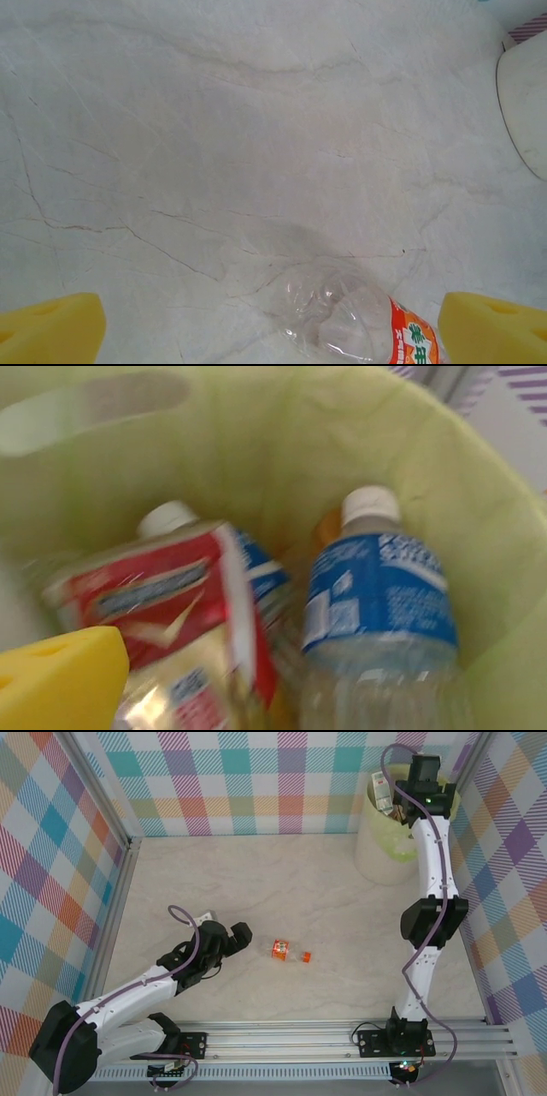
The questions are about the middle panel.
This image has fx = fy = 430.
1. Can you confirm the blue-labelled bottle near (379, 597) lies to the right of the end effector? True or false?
true
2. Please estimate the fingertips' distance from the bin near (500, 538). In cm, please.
11.8
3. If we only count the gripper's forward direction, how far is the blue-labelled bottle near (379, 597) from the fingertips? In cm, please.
6.8
